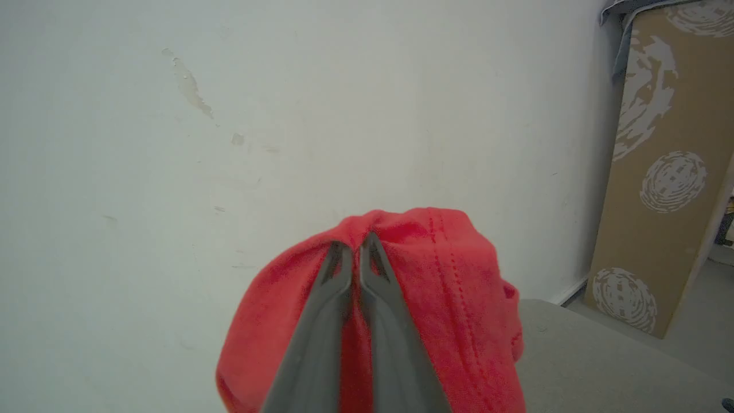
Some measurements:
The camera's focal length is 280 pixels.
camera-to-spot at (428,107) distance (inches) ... 19.8
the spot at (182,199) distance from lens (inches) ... 13.7
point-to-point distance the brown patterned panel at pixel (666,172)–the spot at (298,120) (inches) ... 37.5
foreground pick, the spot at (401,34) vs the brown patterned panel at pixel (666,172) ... spot at (401,34)
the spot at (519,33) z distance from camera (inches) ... 22.9
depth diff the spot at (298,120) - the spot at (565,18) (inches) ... -9.9
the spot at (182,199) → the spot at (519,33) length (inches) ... 27.5
